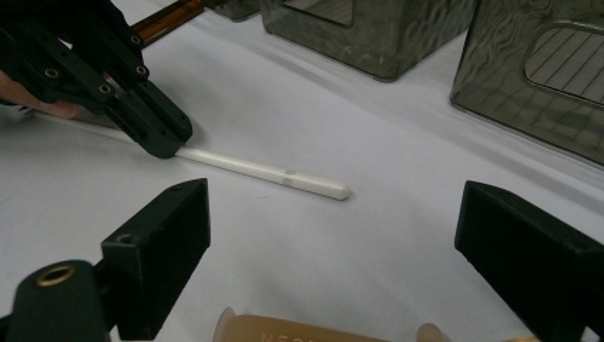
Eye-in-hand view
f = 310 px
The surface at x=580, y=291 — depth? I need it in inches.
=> I'd say 2.5 inches.
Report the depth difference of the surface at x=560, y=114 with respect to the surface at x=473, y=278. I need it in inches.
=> Around 1.2 inches deeper.
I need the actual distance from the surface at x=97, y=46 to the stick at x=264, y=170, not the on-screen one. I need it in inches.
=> I'd say 4.8 inches.
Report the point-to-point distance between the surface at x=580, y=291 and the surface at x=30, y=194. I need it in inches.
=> It comes to 9.9 inches.
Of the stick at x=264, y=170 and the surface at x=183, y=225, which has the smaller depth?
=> The surface at x=183, y=225 is closer.
